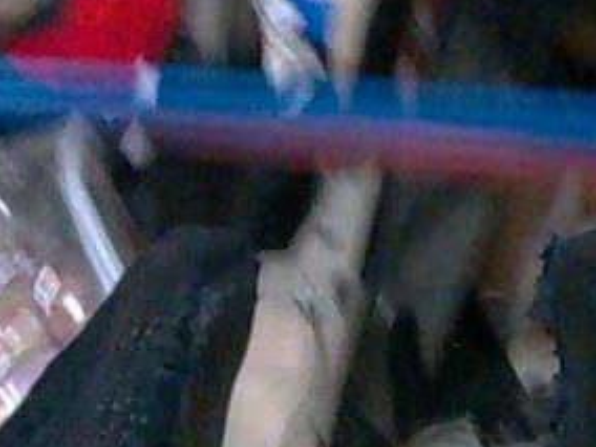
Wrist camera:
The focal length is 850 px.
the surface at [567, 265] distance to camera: 3.4 inches.
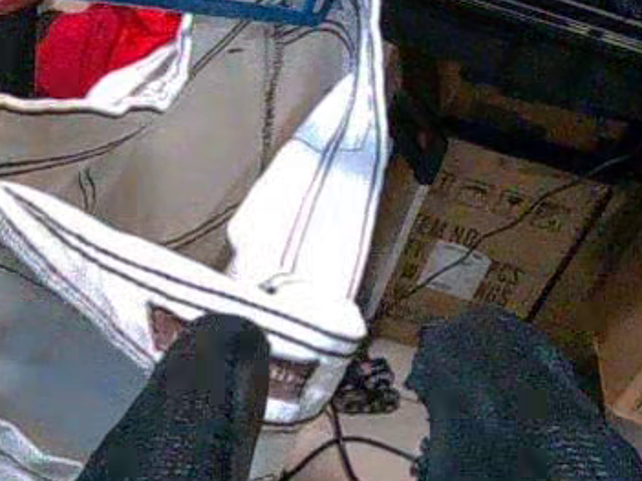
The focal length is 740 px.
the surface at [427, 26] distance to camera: 27.6 inches.
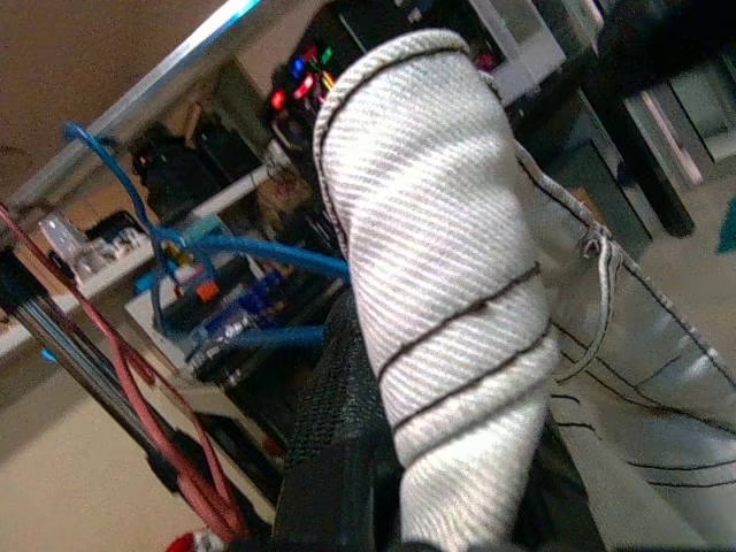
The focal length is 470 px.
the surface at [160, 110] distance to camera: 11.4 inches.
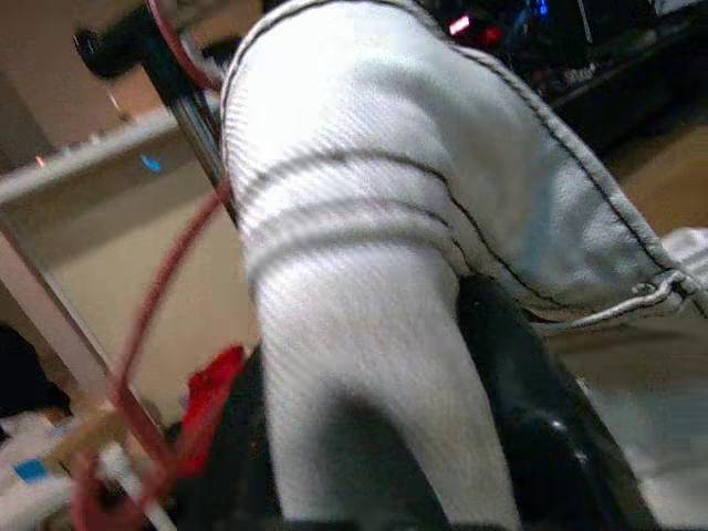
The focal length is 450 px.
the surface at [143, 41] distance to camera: 10.4 inches.
